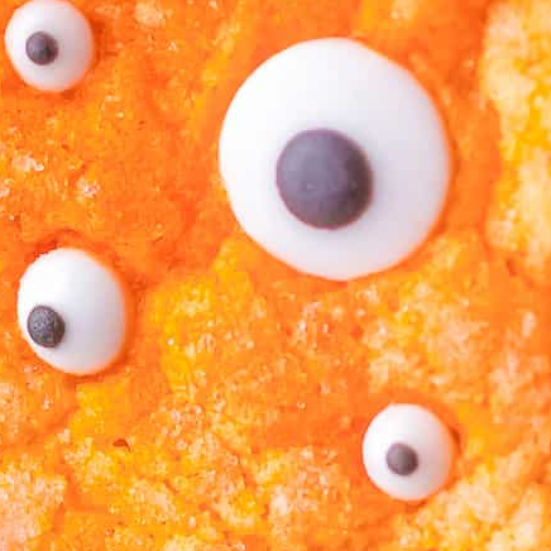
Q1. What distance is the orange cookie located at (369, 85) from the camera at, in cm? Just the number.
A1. 17.2

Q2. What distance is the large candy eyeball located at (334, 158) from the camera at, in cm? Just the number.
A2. 16.9

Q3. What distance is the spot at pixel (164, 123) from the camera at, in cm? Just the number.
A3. 17.7

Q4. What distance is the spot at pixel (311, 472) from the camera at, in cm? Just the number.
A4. 17.7

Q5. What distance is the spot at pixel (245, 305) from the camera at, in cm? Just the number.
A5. 17.6

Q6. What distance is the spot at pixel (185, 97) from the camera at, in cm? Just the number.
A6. 17.7

